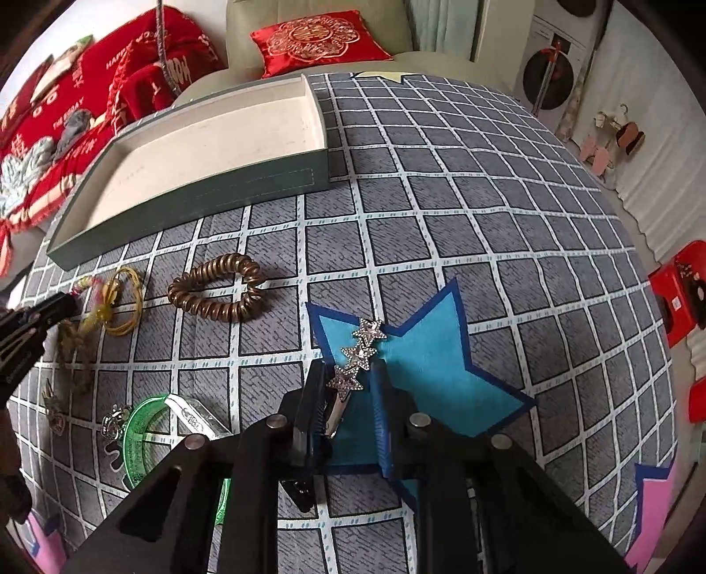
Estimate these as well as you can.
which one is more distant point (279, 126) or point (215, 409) Point (279, 126).
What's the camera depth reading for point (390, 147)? 21.0 cm.
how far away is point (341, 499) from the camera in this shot 10.2 cm.
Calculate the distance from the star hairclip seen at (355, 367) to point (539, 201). 21.5 cm.
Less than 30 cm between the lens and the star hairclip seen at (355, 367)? Yes.
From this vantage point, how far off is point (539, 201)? 18.5 cm.
